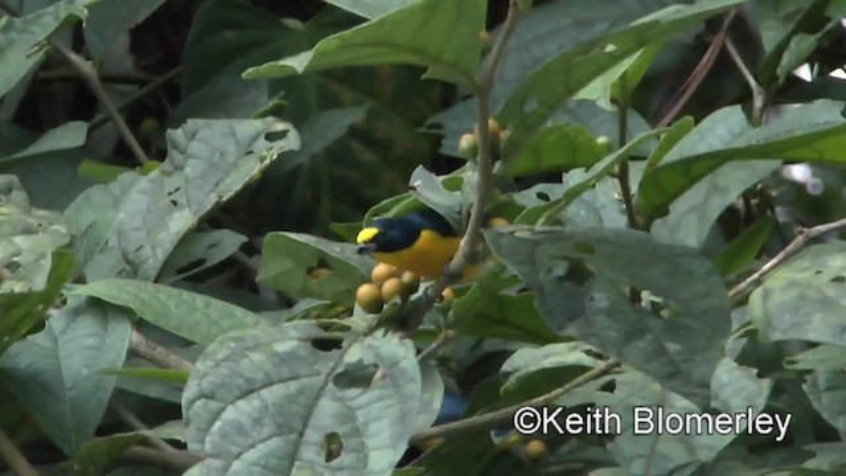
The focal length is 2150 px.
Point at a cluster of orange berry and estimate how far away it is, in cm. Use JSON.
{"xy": [389, 287], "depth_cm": 104.3}
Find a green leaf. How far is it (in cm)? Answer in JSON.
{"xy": [604, 300], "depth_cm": 96.8}
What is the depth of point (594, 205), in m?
1.19
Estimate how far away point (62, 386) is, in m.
1.14
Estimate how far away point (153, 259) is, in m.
1.26
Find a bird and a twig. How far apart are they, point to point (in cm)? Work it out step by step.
Bird: at (411, 242), depth ~ 117.9 cm
Twig: at (510, 410), depth ~ 107.9 cm
Offset across the image ~ 9.8 cm
Depth offset = 117.9 - 107.9 = 10.0 cm
Straight-line distance = sqrt(offset across the image**2 + depth offset**2) = sqrt(9.8**2 + 10.0**2) = 14.0 cm
